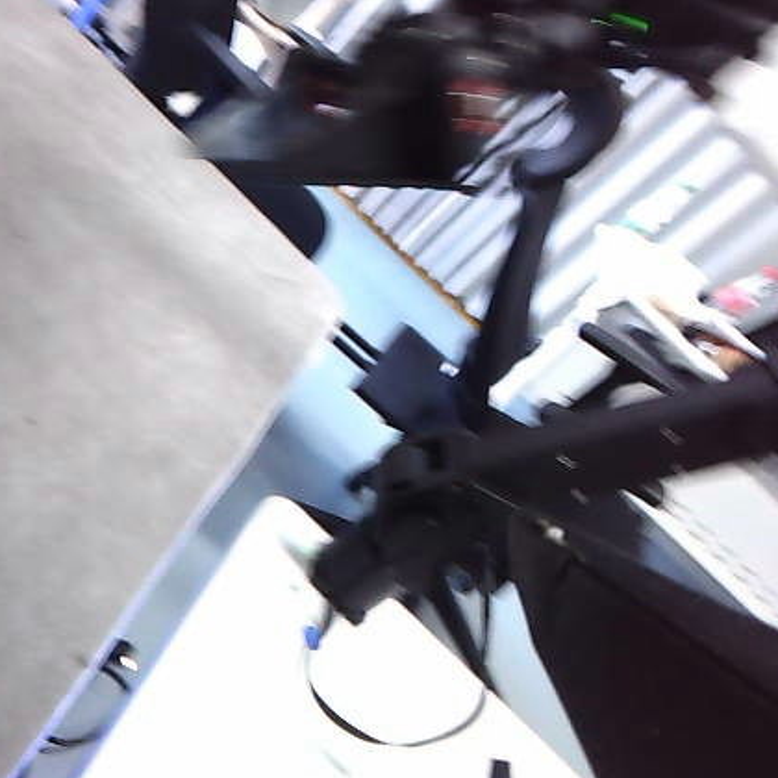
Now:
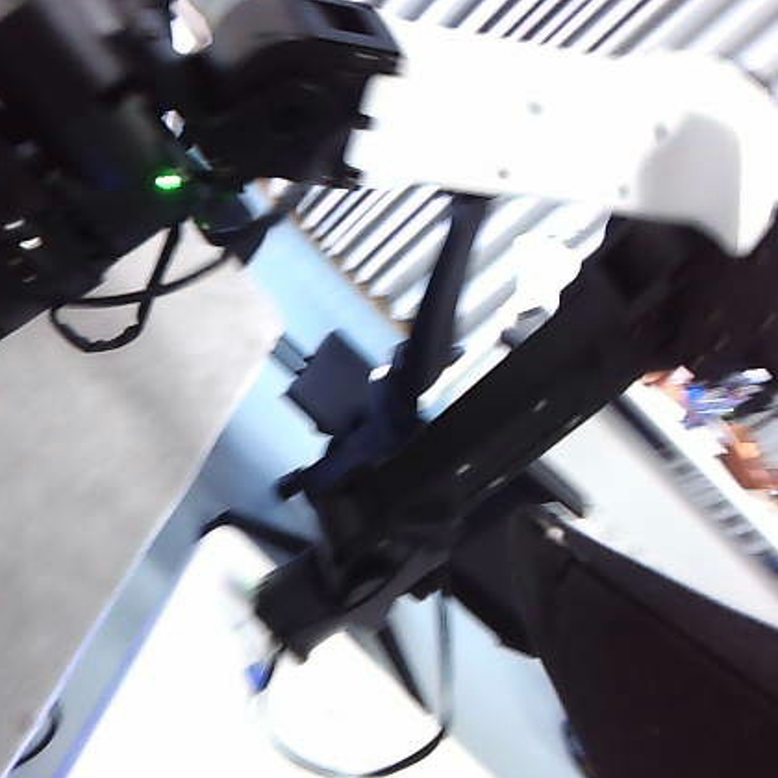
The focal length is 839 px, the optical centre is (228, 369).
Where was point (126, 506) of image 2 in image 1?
[181, 473]
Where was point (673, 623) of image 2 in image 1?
on the gripper
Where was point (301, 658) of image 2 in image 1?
[353, 622]
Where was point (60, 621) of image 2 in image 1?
[115, 574]
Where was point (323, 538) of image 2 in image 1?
[374, 505]
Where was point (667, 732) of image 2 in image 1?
on the gripper
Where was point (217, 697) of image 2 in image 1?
[268, 656]
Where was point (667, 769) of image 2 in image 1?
on the gripper
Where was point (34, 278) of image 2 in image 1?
moved
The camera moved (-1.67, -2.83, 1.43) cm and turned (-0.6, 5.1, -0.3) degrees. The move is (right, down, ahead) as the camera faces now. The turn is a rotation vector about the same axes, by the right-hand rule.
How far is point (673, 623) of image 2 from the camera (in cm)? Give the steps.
In image 1: it moves with the camera, so can't triangulate
Depth by eye ≈ 9.3 cm
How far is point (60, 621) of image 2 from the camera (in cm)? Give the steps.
In image 1: (115, 574)
Lens distortion: small
Without the rotation = (115, 574) rotated by (0.6, -5.1, 0.3) degrees = (37, 567)
Disparity in y = 567 - 621 = -54 px
Pixels from centre = 567 - 369 = 198 px
Depth = (focal length × move down - pixels from centre × move ahead) / disparity = (839 × (-2.83) - 198 × 1.43) / (-54) = (-2374.37 - 283.14) / (-54) = -2657.51 / (-54) = 49.2 cm
